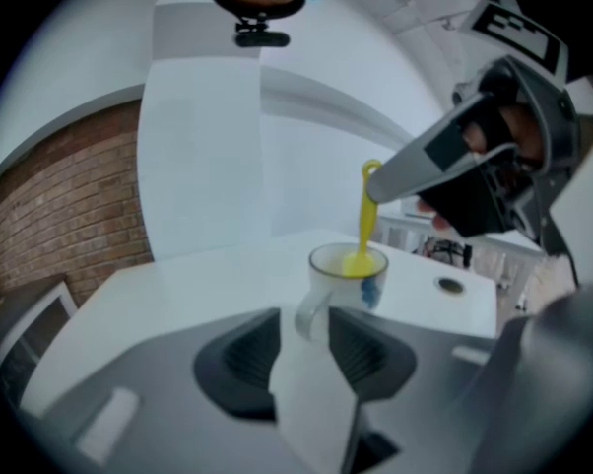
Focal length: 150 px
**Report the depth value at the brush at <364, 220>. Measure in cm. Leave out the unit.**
12.1

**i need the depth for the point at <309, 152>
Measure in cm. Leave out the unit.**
71.4

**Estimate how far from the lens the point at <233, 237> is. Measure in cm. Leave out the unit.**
47.9

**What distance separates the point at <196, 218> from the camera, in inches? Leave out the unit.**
16.2

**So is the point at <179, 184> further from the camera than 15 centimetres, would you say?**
yep

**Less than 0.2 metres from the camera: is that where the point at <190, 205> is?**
nope

